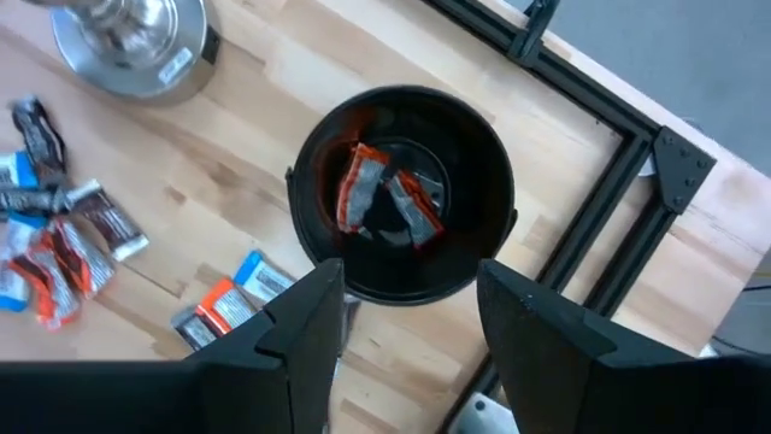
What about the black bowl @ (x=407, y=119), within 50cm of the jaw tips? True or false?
true
